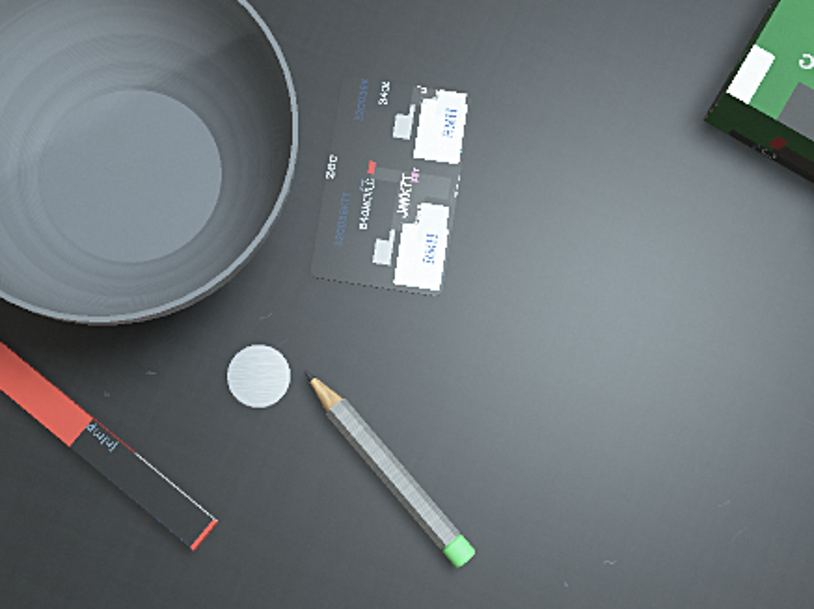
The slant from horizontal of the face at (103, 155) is 0°.
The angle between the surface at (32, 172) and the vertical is 52°.
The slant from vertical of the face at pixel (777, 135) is 0°.
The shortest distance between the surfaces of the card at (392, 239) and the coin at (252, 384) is 3.4 centimetres.
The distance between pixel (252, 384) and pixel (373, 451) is 5.6 centimetres.
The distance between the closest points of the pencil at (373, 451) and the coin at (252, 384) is 0.7 centimetres.
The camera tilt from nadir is 12°.
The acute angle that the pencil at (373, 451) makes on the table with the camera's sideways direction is 49°.
